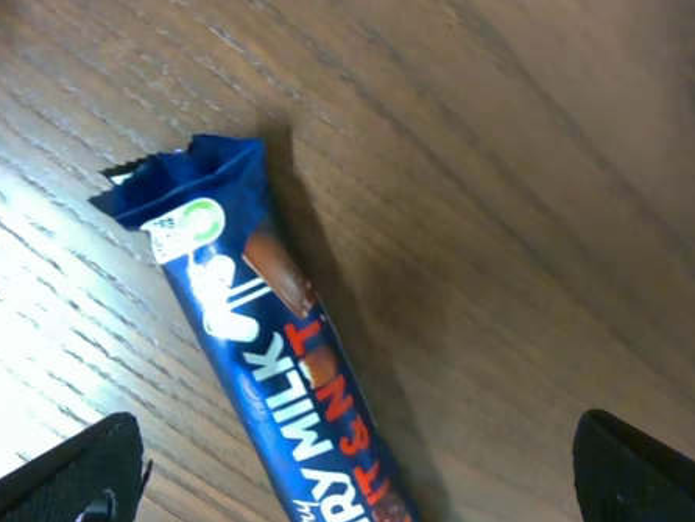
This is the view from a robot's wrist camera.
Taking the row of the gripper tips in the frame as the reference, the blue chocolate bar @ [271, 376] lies above it.
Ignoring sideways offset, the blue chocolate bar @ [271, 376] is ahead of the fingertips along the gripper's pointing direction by 2.5 centimeters.
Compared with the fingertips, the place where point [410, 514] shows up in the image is lower.
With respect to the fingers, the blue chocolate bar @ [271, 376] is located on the left.
